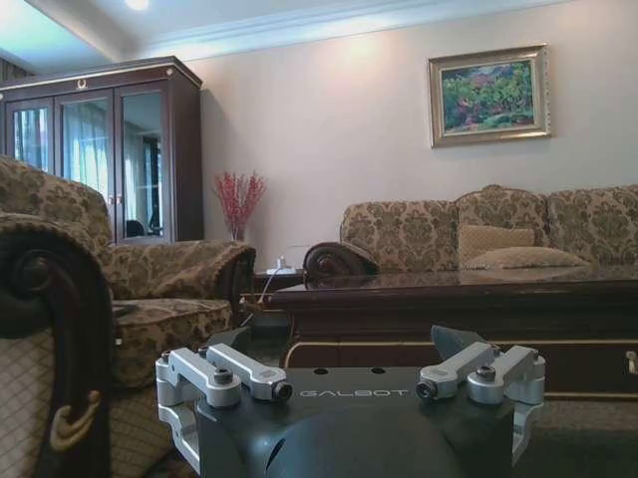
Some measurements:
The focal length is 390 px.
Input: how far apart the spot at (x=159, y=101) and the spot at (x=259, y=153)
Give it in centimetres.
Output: 78 centimetres.
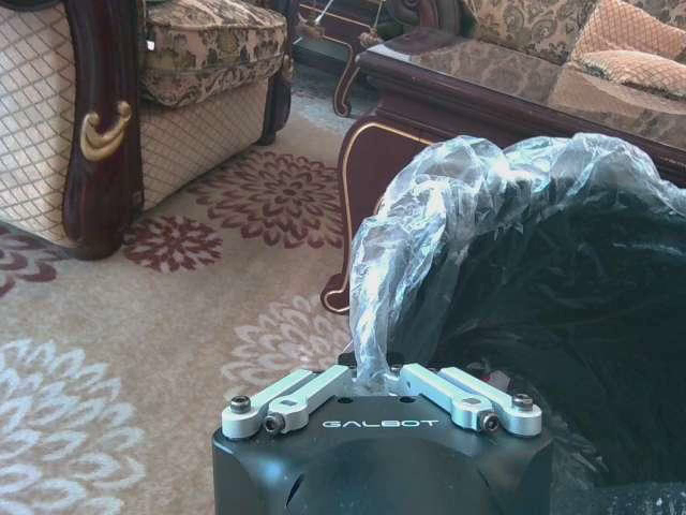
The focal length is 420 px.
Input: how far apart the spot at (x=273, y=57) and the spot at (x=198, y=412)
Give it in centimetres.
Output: 91 centimetres.
